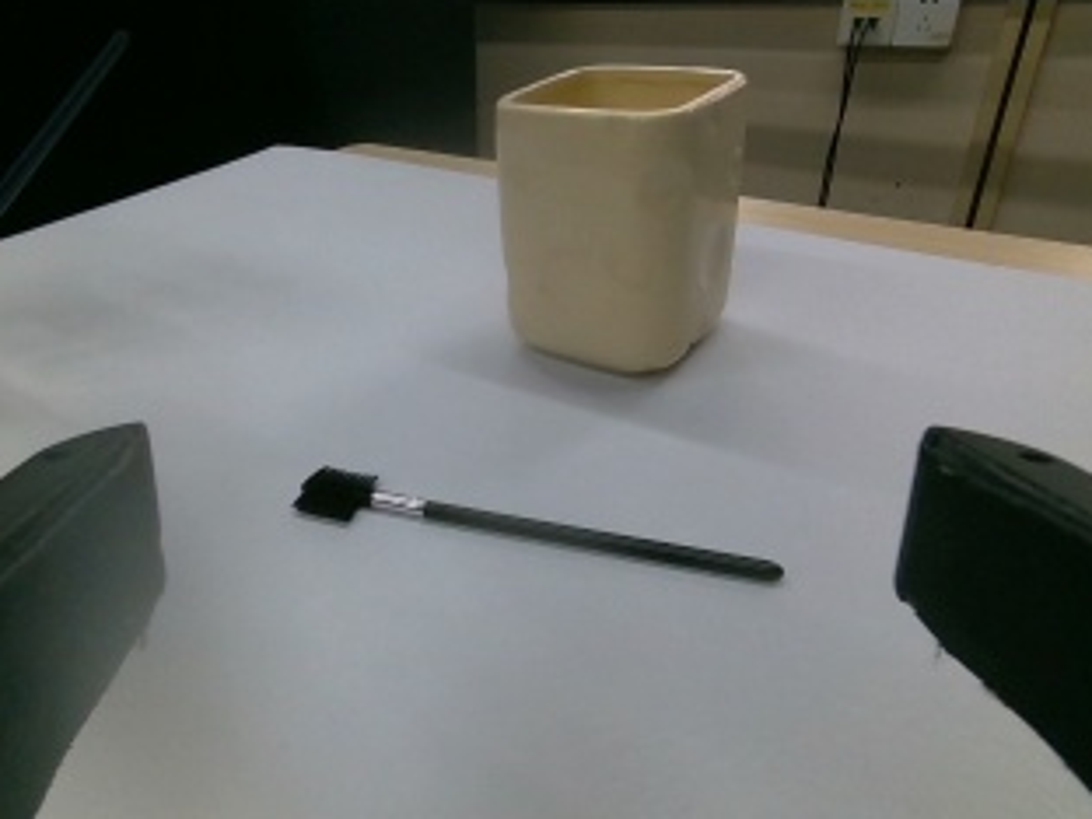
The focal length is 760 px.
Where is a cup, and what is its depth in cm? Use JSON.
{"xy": [617, 218], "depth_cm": 28.1}
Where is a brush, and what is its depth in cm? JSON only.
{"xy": [540, 526], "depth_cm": 25.0}
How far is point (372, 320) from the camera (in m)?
0.395
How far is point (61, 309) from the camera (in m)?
0.444
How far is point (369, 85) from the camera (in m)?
1.188
